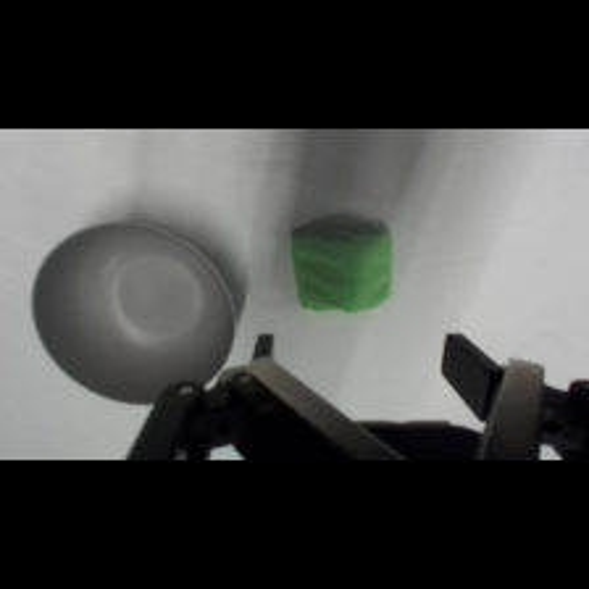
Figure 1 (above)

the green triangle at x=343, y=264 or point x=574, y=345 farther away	point x=574, y=345
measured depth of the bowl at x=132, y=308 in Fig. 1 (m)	0.344
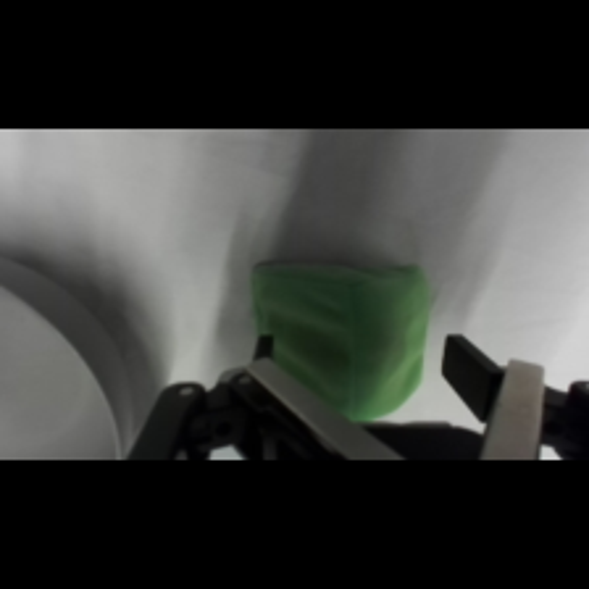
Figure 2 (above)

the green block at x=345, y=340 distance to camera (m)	0.156
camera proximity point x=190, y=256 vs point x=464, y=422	point x=190, y=256
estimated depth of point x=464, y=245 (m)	0.195
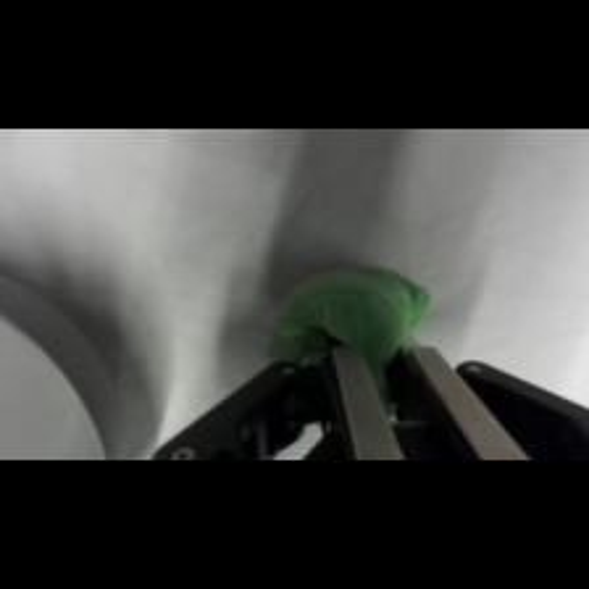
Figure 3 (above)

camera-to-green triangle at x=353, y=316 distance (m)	0.129
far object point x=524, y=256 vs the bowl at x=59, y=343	point x=524, y=256
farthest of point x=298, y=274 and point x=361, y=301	point x=298, y=274
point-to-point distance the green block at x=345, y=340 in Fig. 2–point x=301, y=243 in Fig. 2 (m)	0.063
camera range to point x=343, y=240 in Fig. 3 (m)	0.170
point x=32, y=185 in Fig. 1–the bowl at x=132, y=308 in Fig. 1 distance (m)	0.146
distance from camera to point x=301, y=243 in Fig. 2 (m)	0.183
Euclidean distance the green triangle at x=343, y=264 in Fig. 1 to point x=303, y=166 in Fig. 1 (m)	0.105
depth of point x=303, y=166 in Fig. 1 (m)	0.310
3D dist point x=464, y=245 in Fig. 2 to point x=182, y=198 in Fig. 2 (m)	0.167
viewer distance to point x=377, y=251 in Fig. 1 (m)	0.307
